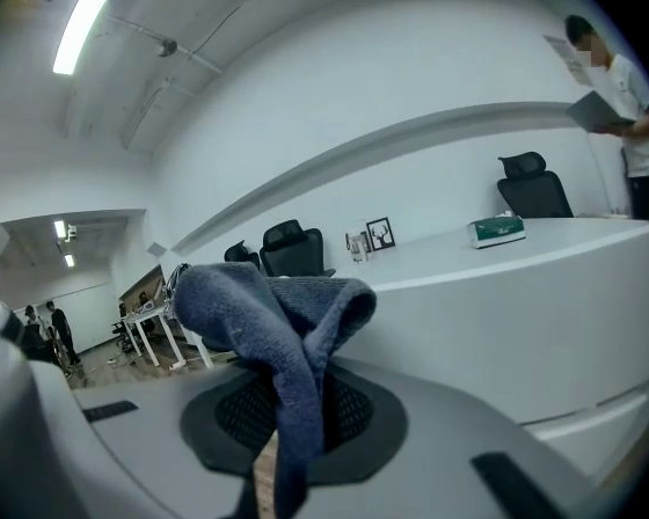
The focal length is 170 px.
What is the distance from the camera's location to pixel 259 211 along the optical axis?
1453 mm

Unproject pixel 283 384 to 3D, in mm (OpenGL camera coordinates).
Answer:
(-18, -56, -67)

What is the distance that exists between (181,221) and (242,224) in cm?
88.3

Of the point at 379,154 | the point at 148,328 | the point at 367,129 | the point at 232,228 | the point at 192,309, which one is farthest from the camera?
the point at 148,328

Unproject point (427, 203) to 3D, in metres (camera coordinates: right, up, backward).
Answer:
(0.681, 0.374, -1.079)

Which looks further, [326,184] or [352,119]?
[326,184]

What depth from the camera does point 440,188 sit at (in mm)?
1035

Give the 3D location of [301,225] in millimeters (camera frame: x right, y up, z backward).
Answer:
(-175, 270, -1360)

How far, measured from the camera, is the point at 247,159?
1.255 m

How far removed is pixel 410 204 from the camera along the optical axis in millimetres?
1112

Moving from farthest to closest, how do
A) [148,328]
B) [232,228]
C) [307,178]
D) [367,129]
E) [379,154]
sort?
[148,328] > [232,228] > [307,178] > [379,154] > [367,129]

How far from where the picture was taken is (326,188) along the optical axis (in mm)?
1261

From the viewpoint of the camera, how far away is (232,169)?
131.2 centimetres

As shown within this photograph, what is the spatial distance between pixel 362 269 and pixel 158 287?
10.697ft

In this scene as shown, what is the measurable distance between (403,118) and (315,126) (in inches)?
22.53

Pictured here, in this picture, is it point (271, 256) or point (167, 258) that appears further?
point (167, 258)

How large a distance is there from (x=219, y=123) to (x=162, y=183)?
1.196 metres

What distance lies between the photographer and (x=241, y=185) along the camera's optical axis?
130.6 centimetres

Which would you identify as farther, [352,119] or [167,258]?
[167,258]

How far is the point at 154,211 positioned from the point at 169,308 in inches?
57.34

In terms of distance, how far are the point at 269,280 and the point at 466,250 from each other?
1.905 ft

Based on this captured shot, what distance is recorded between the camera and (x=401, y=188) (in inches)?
43.87

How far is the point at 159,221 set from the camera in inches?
70.54
